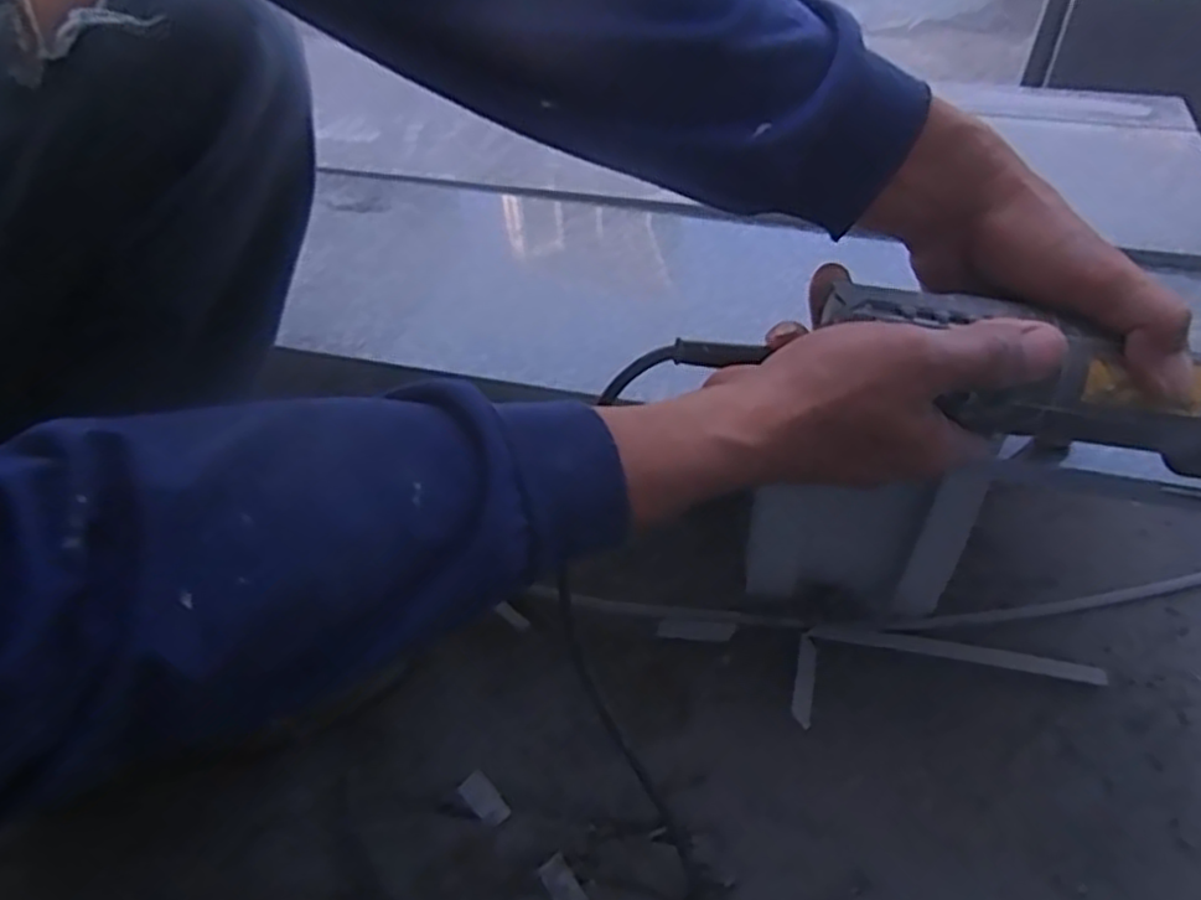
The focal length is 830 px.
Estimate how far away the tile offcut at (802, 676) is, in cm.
58.7
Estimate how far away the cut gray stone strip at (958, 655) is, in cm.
60.0
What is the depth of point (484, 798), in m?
0.55
